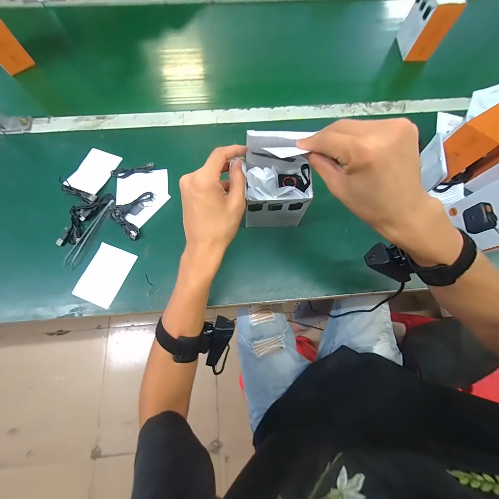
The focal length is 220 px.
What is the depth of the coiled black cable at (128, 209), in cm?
42.4
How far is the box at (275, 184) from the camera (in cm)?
35.0
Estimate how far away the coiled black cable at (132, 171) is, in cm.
45.4
